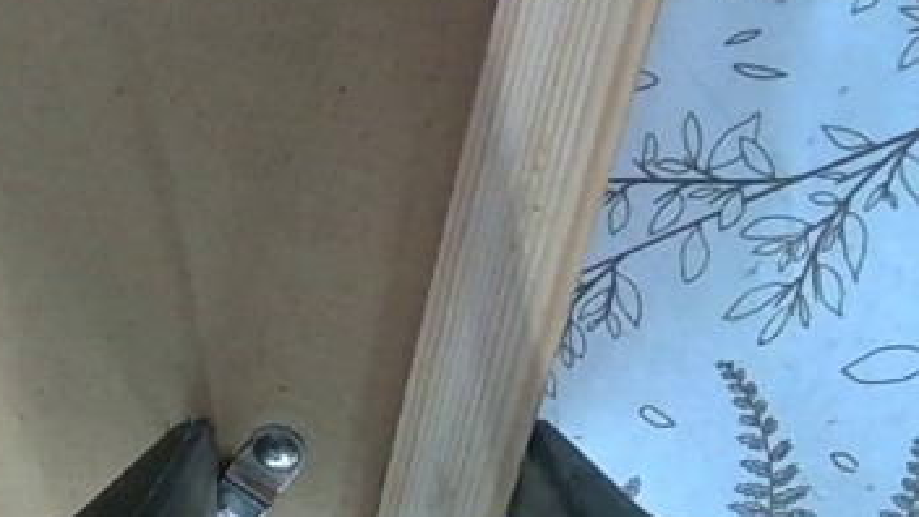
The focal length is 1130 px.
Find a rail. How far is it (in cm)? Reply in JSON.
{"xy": [531, 139], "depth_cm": 12.4}
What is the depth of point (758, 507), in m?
0.155
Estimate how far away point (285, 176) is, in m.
0.137
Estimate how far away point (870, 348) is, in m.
0.142
